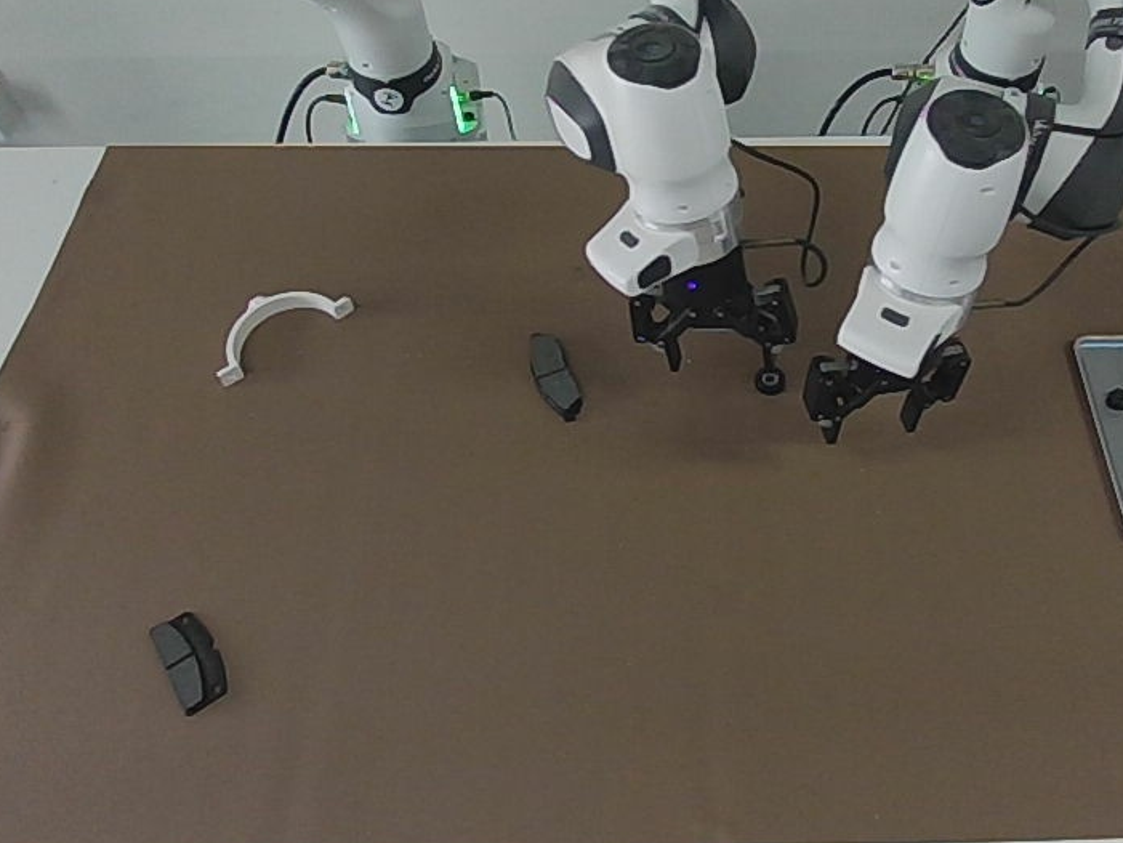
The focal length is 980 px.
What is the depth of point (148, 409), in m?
0.999
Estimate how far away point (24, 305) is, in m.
1.075
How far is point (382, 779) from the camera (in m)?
0.804
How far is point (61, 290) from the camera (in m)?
1.081
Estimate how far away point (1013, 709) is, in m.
0.844
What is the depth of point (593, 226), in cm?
116.2
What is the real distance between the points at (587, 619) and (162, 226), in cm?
69.8
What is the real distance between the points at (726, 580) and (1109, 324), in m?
0.519
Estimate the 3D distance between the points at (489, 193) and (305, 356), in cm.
29.2
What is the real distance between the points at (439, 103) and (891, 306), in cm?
82.8
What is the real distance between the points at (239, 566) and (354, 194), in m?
0.470
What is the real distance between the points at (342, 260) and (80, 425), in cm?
30.7
